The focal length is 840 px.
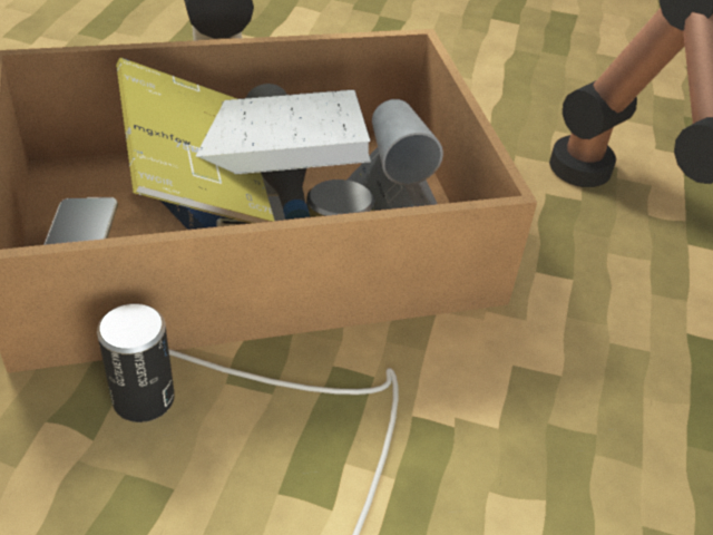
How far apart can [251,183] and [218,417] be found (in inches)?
10.78

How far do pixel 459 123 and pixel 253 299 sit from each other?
0.39 metres

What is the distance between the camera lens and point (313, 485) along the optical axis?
869 mm

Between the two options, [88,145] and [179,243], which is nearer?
[179,243]

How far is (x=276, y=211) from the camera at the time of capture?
115.3cm

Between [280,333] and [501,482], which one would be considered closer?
[501,482]

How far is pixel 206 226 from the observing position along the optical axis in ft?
3.54

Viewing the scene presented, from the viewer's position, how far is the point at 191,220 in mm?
1107

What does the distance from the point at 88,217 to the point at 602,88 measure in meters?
0.70

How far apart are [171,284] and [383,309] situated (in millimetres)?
260

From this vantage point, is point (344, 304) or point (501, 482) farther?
point (344, 304)

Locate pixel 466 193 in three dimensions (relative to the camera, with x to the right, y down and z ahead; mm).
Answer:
(149, -100, 1142)

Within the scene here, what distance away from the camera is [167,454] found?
88.5 cm

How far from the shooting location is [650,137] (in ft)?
4.52

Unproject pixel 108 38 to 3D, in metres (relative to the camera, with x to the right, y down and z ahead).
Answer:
(-0.428, -0.395, 1.476)

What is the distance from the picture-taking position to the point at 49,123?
1.18 metres

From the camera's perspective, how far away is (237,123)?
1.04m
